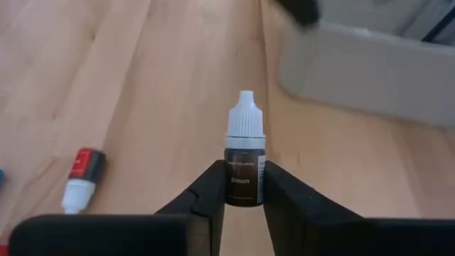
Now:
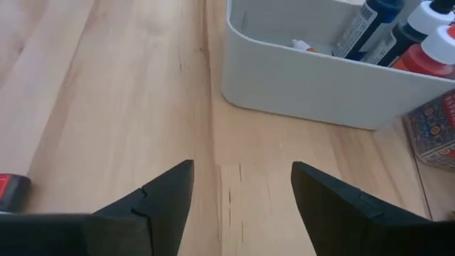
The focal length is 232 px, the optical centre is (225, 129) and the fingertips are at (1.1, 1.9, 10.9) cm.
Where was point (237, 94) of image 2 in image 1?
[298, 83]
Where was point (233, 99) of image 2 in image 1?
[292, 89]
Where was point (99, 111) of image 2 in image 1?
[161, 94]
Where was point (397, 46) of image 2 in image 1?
out of view
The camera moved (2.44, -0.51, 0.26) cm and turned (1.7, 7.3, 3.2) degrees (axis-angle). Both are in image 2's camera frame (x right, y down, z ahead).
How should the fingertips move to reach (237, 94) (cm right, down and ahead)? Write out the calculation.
In image 1: (298, 83)
Lens distortion: small
Without the rotation = (298, 83) rotated by (-1.7, -7.3, -3.2) degrees = (264, 88)
Parallax in x = 264 - 237 = 27 px
Pixels from centre = 264 - 225 = 39 px
Depth = (focal length * move right - pixels from centre * move ahead) / parallax = (232 * 2.44 - 39 * 0.26) / 27 = (566.08 - 10.14) / 27 = 555.94 / 27 = 20.6 cm
Right of the camera = (x - centre x) * depth / focal length = (237 - 225) * 20.6 / 232 = 1.1 cm
Down from the camera = (y - centre y) * depth / focal length = (94 - 129) * 20.6 / 232 = -3.1 cm
Offset = (right, down, depth) - fingertips = (1.1, -3.1, 20.6) - (1.1, 1.9, 10.9) = (0.0, -5.0, 9.7) cm
If I closed now, would that point be between the fingertips? no
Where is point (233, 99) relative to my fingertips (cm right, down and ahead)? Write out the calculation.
In image 1: (292, 89)
Lens distortion: small
Without the rotation = (292, 89) rotated by (-1.7, -7.3, -3.2) degrees = (259, 94)
Parallax in x = 259 - 233 = 26 px
Pixels from centre = 259 - 225 = 34 px
Depth = (focal length * move right - pixels from centre * move ahead) / parallax = (232 * 2.44 - 34 * 0.26) / 26 = (566.08 - 8.84) / 26 = 557.24 / 26 = 21.4 cm
Right of the camera = (x - centre x) * depth / focal length = (233 - 225) * 21.4 / 232 = 0.7 cm
Down from the camera = (y - centre y) * depth / focal length = (99 - 129) * 21.4 / 232 = -2.8 cm
Offset = (right, down, depth) - fingertips = (0.7, -2.8, 21.4) - (1.1, 1.9, 10.9) = (-0.4, -4.7, 10.5) cm
If I closed now, would that point be between the fingertips? no
